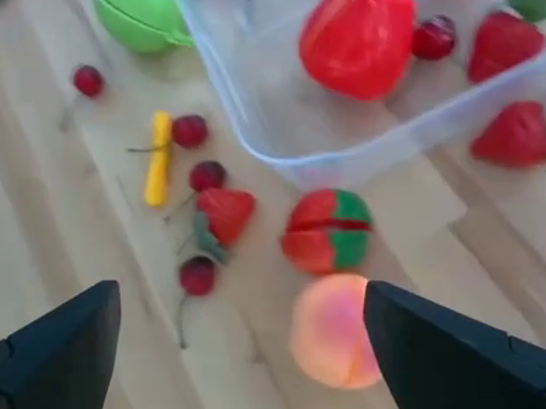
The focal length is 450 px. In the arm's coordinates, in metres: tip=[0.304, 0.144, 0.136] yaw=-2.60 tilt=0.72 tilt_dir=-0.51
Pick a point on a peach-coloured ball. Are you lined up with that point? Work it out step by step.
Peach-coloured ball: at (337, 330)
Where the gripper would land if it went straight down: (327, 316)
Offset right in the picture ~ 0.004 m
Offset up in the picture ~ -0.006 m
Picture right, in the arm's axes = (cos(yaw), sin(yaw)) = (cos(-2.60), sin(-2.60)) = (-0.857, -0.516)
Picture up, in the arm's axes = (-sin(yaw), cos(yaw)) = (0.516, -0.857)
Move = offset right * picture right + offset up * picture up = 0.004 * (-0.857, -0.516) + (-0.006) * (0.516, -0.857) = (-0.007, 0.003) m
Target = tip + move = (0.304, 0.144) + (-0.007, 0.003) = (0.297, 0.147) m
Distance to move = sqrt((-0.007)**2 + 0.003**2) = 0.008 m
Lined up (within 0.02 m)? 0.008 < 0.02, so yes
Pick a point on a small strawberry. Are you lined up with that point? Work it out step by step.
Small strawberry: at (225, 212)
Where the gripper would land if it went straight down: (327, 316)
Offset right in the picture ~ -0.055 m
Offset up in the picture ~ 0.058 m
Picture right, in the arm's axes = (cos(yaw), sin(yaw)) = (cos(-2.60), sin(-2.60)) = (-0.857, -0.516)
Picture up, in the arm's axes = (-sin(yaw), cos(yaw)) = (0.516, -0.857)
Move = offset right * picture right + offset up * picture up = -0.055 * (-0.857, -0.516) + 0.058 * (0.516, -0.857) = (0.077, -0.021) m
Target = tip + move = (0.304, 0.144) + (0.077, -0.021) = (0.381, 0.123) m
Distance to move = sqrt(0.077**2 + (-0.021)**2) = 0.080 m
Lined up (within 0.02 m)? 0.080 >= 0.02, so no
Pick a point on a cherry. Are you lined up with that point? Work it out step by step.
Cherry: at (197, 276)
Where the gripper would land if it went straight down: (327, 316)
Offset right in the picture ~ -0.075 m
Offset up in the picture ~ 0.024 m
Picture right, in the arm's axes = (cos(yaw), sin(yaw)) = (cos(-2.60), sin(-2.60)) = (-0.857, -0.516)
Picture up, in the arm's axes = (-sin(yaw), cos(yaw)) = (0.516, -0.857)
Move = offset right * picture right + offset up * picture up = -0.075 * (-0.857, -0.516) + 0.024 * (0.516, -0.857) = (0.077, 0.018) m
Target = tip + move = (0.304, 0.144) + (0.077, 0.018) = (0.381, 0.162) m
Distance to move = sqrt(0.077**2 + 0.018**2) = 0.079 m
Lined up (within 0.02 m)? 0.079 >= 0.02, so no
